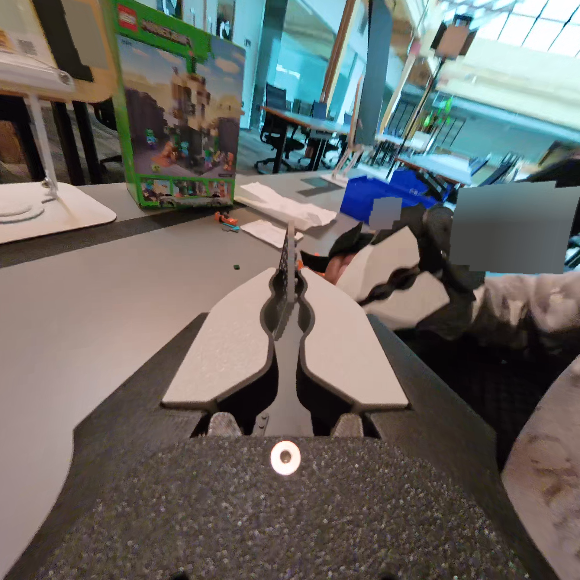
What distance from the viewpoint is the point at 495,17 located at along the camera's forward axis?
161.82 inches

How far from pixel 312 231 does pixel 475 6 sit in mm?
6712

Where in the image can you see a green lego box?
[178, 125]

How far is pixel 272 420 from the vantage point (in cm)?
21.9

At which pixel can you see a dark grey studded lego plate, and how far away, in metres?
[288, 251], 0.122 metres

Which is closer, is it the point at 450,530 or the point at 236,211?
the point at 450,530

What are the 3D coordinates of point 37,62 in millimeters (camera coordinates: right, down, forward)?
(-286, -257, 275)

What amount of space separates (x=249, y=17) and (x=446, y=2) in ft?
11.82

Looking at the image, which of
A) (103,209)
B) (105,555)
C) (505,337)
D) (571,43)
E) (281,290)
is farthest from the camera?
(571,43)

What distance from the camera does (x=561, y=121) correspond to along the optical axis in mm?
4246

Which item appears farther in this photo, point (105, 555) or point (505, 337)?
point (505, 337)

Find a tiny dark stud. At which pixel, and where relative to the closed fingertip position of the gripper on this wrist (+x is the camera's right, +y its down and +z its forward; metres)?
(236, 267), offset (-0.083, -0.026, 0.237)

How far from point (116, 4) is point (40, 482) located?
50.2 centimetres

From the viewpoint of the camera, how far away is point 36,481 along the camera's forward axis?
15.2 cm

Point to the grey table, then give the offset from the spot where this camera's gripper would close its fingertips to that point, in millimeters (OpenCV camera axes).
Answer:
[94,298], offset (-215, 18, 125)

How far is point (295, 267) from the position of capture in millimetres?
127

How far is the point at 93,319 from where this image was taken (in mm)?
249

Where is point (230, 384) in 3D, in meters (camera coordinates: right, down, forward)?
(-0.017, 0.026, 0.068)

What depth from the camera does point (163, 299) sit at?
0.29 meters

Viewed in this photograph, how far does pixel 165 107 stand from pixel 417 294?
46.4 centimetres

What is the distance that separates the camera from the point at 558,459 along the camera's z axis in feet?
0.66
